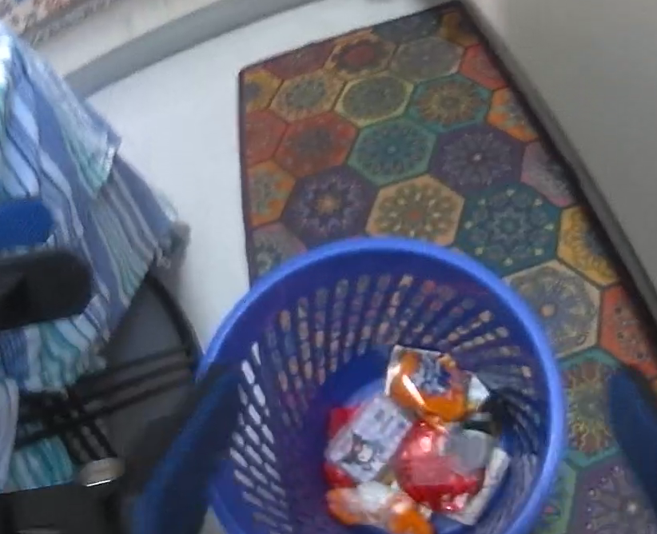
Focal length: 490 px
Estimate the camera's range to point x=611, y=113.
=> 39.1 centimetres
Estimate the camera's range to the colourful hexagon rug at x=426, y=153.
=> 69.9 centimetres
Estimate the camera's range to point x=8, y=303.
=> 10.2 centimetres
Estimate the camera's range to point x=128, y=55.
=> 100.2 centimetres
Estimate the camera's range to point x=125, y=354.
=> 59.8 centimetres
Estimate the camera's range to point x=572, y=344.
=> 51.4 centimetres
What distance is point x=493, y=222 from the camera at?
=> 61.6 centimetres
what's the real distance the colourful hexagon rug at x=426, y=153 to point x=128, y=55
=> 75.9 centimetres
